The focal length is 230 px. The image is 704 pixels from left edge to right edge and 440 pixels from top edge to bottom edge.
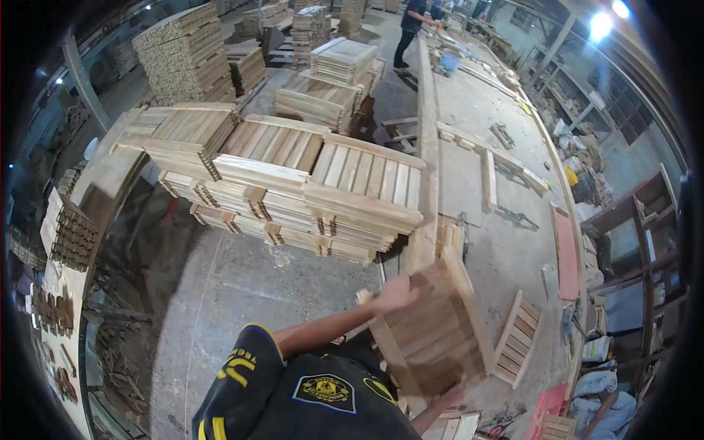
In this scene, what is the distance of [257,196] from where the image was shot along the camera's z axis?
2.725 ft

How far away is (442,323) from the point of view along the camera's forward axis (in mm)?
525

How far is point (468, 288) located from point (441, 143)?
856 millimetres

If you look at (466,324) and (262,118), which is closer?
(466,324)

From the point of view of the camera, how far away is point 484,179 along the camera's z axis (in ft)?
3.45

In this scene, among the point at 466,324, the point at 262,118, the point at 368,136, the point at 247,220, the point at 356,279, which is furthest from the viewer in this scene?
the point at 368,136

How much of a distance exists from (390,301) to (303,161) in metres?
0.60

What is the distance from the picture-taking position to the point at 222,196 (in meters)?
0.89

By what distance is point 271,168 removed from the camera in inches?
30.11

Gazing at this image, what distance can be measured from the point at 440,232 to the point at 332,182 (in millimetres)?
504

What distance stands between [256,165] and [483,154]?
3.875 ft

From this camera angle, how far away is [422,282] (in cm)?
54.2

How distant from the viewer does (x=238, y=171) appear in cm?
76.2

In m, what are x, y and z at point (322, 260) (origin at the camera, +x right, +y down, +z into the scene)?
(-0.196, 0.219, 1.490)

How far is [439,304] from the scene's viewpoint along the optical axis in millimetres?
538

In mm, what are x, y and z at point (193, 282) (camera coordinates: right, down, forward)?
(-1106, 388, 1257)

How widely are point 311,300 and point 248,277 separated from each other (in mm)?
457

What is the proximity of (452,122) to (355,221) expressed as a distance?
94.1 cm

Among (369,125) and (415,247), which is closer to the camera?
(415,247)

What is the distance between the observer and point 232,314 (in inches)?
50.22

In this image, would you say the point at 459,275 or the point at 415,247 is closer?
the point at 459,275

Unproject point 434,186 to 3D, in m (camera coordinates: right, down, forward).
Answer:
(0.363, -0.179, 0.925)

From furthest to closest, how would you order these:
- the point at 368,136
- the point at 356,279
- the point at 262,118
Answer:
1. the point at 368,136
2. the point at 356,279
3. the point at 262,118
